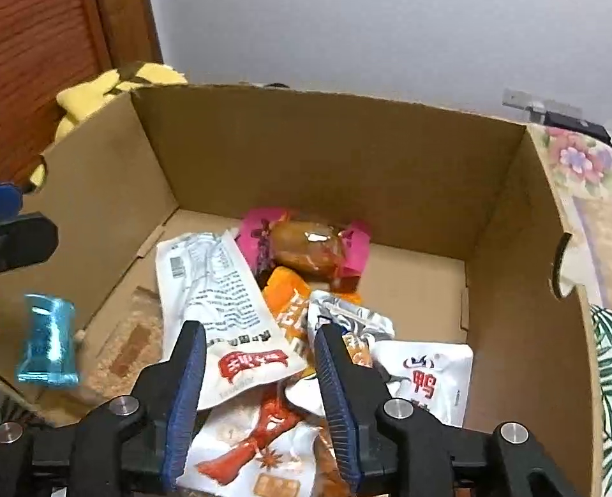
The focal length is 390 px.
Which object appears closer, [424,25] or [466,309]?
[466,309]

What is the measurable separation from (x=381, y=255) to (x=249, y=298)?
117 millimetres

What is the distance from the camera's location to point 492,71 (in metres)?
1.543

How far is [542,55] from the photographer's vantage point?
139.7cm

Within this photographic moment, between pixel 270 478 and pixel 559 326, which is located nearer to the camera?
pixel 559 326

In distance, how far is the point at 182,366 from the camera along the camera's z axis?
0.097m

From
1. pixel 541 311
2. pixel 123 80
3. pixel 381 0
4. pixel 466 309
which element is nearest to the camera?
pixel 541 311

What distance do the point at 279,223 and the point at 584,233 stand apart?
2.446 feet

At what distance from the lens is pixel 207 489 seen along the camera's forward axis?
17.0 centimetres

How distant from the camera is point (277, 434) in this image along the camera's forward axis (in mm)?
196

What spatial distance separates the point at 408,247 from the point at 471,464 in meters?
0.249

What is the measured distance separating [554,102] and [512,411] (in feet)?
6.361

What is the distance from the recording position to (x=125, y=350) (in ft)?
0.768

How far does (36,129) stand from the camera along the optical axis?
74.9 centimetres

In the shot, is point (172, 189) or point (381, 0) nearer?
point (172, 189)

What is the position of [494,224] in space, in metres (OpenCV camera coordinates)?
(0.130, -0.015, 0.247)

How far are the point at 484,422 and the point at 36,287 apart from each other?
28.2cm

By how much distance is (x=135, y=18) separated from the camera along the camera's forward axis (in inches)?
62.69

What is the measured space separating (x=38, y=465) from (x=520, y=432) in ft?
0.341

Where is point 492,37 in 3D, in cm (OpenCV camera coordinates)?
(86.2, -91.5, 142.7)

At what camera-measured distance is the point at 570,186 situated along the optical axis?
2.654 ft

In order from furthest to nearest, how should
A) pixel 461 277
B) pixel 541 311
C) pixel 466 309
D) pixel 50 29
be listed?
pixel 50 29 > pixel 461 277 > pixel 466 309 > pixel 541 311

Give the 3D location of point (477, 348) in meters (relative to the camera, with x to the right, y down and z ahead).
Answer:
(0.108, 0.062, 0.224)
